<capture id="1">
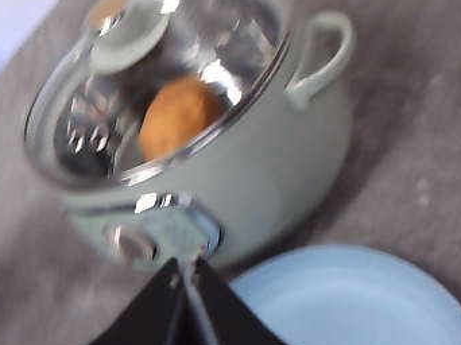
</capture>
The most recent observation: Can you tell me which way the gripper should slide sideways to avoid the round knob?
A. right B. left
A. right
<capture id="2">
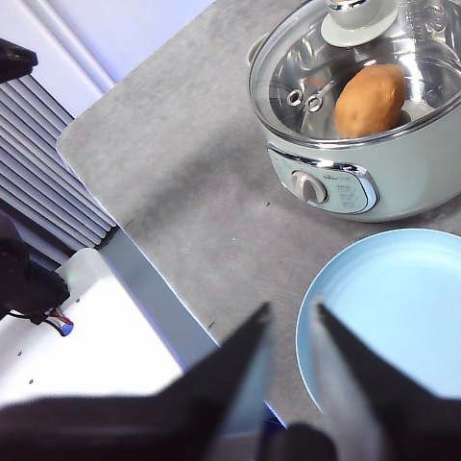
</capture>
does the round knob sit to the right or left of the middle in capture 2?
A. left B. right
B. right
